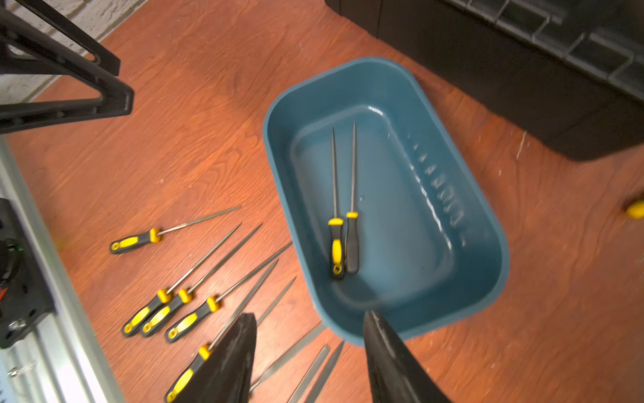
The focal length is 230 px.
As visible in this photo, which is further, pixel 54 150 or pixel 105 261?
pixel 54 150

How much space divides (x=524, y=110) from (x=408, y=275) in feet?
0.668

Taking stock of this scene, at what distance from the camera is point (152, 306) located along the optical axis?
264mm

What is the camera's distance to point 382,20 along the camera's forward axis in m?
0.278

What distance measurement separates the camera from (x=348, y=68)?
24.5 cm

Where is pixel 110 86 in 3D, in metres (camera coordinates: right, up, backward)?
(-0.118, 0.061, -0.130)

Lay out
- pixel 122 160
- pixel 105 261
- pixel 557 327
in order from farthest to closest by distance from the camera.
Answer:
pixel 122 160
pixel 105 261
pixel 557 327

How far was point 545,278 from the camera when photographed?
0.228 metres

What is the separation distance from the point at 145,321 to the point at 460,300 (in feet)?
1.082

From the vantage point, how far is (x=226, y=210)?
0.288m

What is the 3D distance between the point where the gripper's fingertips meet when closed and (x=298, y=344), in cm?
17.5

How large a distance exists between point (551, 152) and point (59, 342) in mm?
620

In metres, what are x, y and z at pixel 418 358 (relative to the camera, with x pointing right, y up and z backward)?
(0.103, -0.148, -0.224)

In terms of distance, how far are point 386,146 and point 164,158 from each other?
0.303 meters

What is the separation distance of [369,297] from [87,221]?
387mm

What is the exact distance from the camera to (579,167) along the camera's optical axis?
0.805 feet

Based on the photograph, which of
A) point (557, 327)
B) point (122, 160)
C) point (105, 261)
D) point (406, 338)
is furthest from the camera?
point (122, 160)

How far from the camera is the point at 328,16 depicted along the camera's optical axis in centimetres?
33.7

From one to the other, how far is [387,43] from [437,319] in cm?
31.3

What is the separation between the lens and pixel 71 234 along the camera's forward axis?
311 millimetres

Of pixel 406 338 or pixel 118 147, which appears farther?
pixel 118 147

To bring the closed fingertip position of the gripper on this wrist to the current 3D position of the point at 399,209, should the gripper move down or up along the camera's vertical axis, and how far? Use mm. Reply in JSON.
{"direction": "up", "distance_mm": 40}

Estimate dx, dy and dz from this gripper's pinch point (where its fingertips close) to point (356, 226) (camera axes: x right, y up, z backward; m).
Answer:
(0.046, 0.022, -0.160)

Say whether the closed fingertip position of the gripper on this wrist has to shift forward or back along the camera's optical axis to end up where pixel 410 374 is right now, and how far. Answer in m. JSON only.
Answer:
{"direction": "back", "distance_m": 0.032}

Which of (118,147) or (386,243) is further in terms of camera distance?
(118,147)

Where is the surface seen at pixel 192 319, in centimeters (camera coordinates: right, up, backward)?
(-13.5, -12.4, -25.0)

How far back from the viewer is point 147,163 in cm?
32.1
